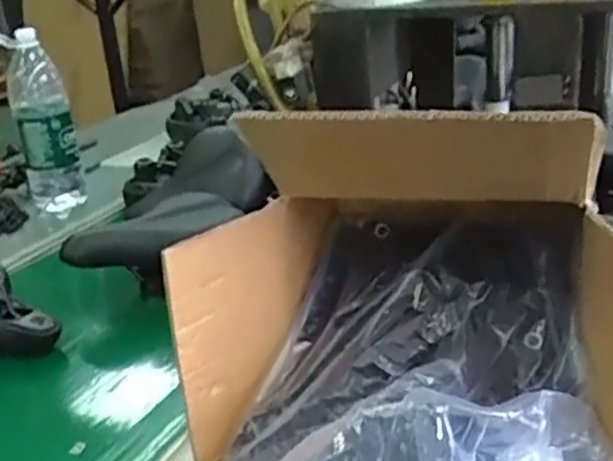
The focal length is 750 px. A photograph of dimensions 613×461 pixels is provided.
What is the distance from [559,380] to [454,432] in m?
0.154

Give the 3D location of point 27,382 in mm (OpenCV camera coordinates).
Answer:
(-345, 187, 917)

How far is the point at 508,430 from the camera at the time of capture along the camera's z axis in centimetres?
48.6

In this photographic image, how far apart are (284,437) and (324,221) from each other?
0.708 ft

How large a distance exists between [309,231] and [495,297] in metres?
0.183

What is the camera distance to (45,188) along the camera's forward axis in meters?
1.352

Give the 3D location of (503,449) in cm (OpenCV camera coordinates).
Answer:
(12.6, 14.0, 48.2)

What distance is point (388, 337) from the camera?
633 mm

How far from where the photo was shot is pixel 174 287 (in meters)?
0.577

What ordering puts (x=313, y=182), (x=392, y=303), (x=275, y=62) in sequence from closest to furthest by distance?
(x=313, y=182) < (x=392, y=303) < (x=275, y=62)

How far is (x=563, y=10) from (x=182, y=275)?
16.32 inches

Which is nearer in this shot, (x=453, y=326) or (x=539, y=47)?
(x=453, y=326)

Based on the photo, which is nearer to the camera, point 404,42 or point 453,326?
point 453,326

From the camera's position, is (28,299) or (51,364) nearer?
(51,364)

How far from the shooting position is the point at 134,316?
4.103 feet

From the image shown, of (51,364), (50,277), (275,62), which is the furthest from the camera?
(50,277)

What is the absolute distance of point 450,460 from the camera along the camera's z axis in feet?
1.475

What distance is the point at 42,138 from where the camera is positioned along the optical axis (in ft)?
4.296

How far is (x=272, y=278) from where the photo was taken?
2.178ft

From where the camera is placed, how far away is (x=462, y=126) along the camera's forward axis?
476mm

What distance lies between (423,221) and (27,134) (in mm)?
809

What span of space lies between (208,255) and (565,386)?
11.58 inches

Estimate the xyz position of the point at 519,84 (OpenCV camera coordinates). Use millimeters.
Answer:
(194, -133, 694)
